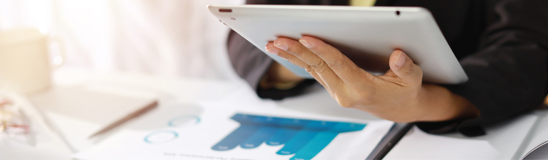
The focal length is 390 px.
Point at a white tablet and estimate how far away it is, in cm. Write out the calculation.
Position in the image: (351, 33)
Endpoints: (209, 9), (452, 53)
Size in pixels = √((452 − 209)² + (53 − 9)²) = 247 px
Physical size ≈ 21.0 cm
Depth = focal length × physical size ÷ size in pixels = 390 × 21.0 ÷ 247 = 33.2 cm
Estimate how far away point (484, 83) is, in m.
0.488
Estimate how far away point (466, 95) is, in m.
0.477
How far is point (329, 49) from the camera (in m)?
0.351
